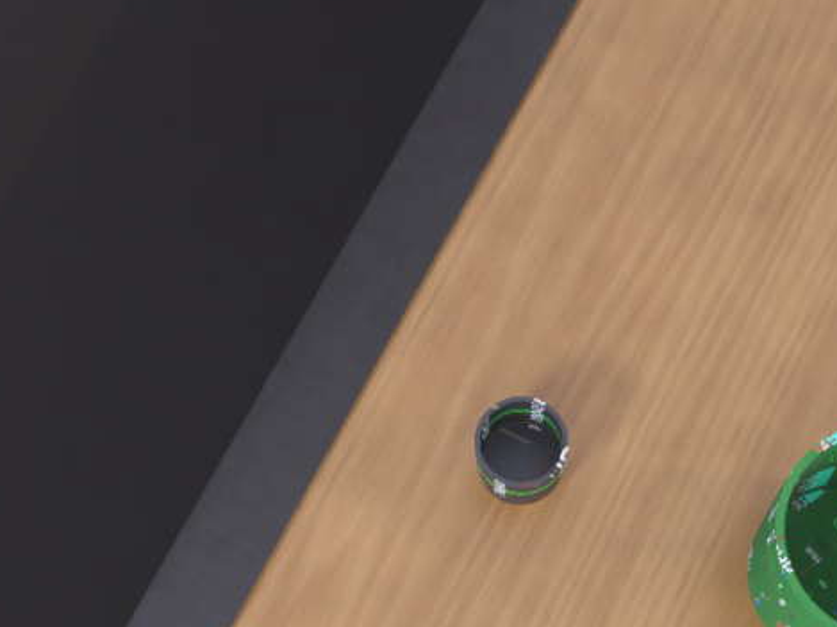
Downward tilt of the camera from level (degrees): 70
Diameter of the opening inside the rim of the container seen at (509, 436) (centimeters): 3
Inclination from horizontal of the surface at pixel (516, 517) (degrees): 0
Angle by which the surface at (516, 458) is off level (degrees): 0
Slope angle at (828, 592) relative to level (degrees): 0
